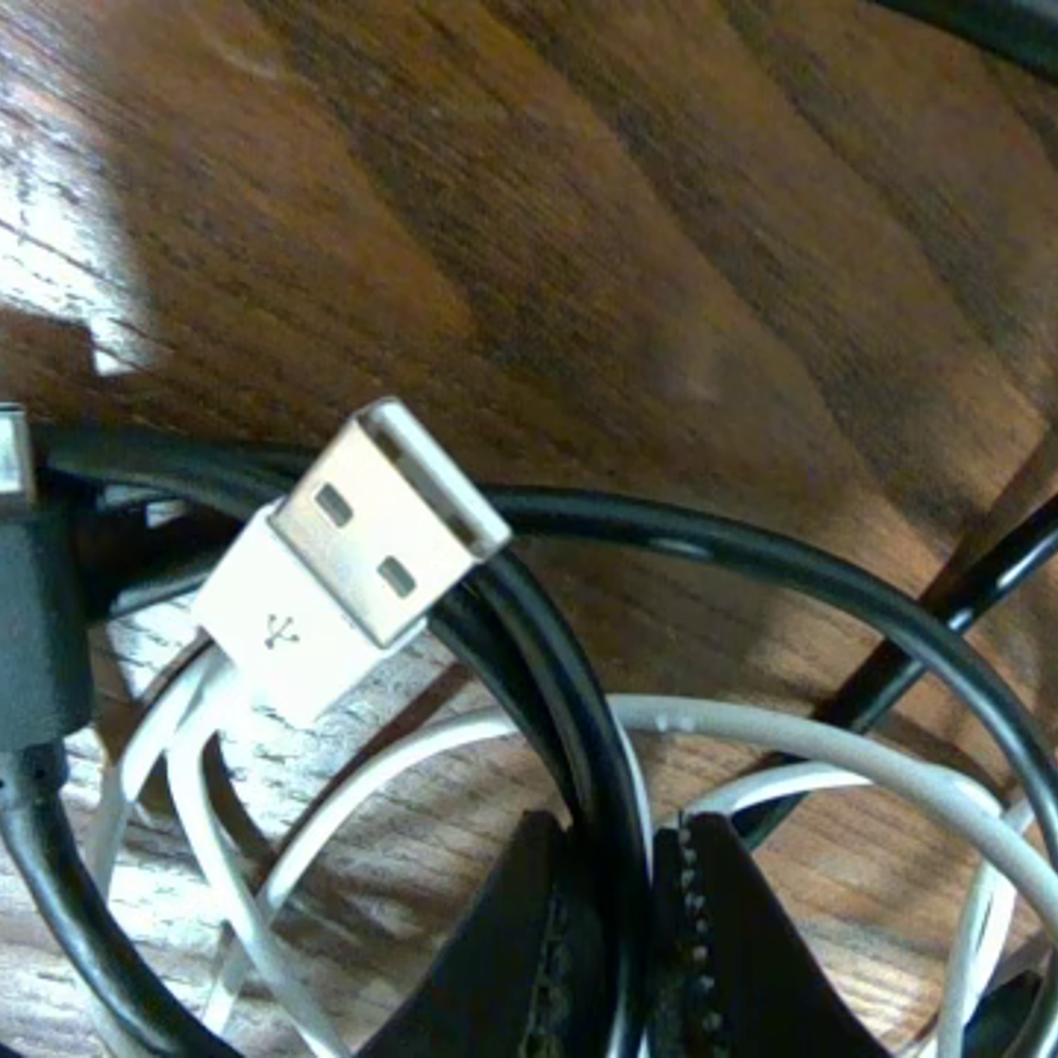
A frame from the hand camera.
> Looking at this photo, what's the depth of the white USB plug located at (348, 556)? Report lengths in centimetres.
6.8 cm
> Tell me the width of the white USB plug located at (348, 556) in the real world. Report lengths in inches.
0.5 in
